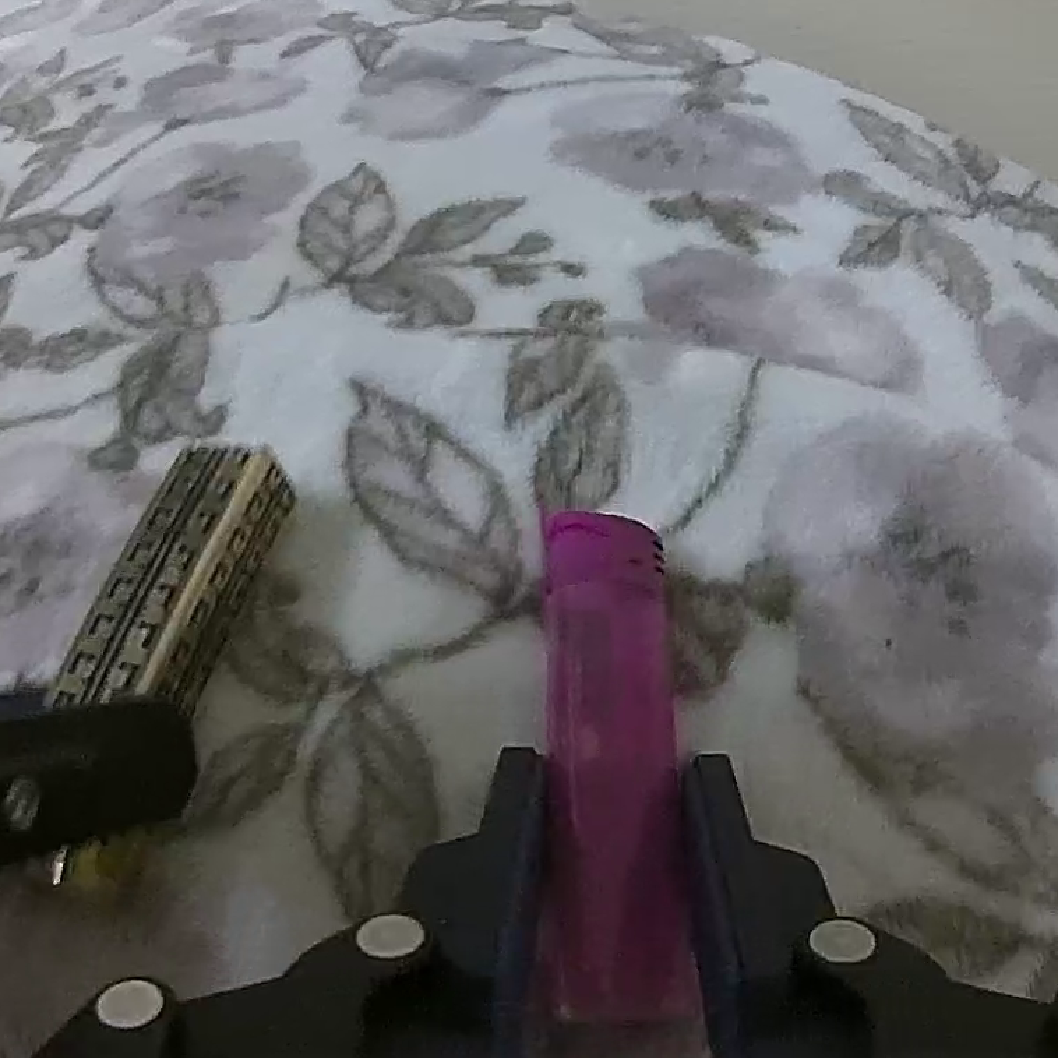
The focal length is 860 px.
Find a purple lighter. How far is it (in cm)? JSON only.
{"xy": [616, 893], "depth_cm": 10.8}
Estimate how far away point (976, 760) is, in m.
0.133
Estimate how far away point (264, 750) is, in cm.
12.6
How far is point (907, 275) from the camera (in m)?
0.206
